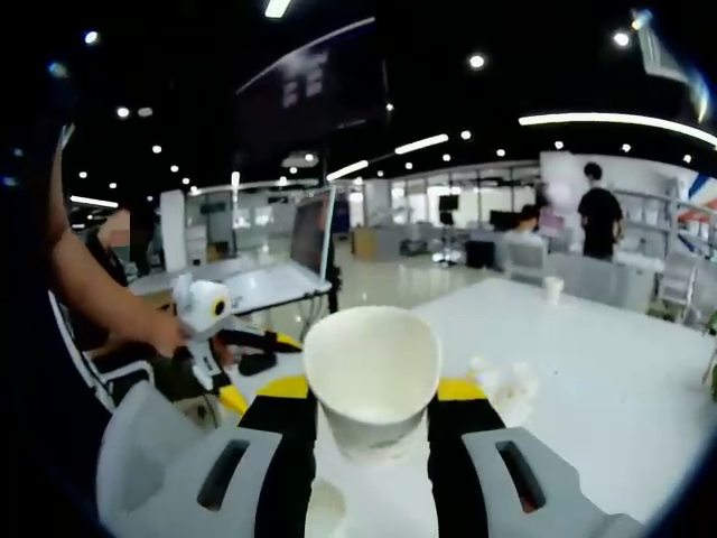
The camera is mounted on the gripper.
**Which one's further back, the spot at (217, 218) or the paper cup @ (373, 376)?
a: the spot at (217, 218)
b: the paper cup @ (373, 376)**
a: the spot at (217, 218)

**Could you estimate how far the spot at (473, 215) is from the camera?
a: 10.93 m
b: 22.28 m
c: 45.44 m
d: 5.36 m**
d: 5.36 m

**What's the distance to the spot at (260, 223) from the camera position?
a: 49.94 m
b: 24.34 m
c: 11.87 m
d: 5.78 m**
d: 5.78 m

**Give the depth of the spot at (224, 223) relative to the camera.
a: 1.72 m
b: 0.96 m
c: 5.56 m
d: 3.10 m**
c: 5.56 m

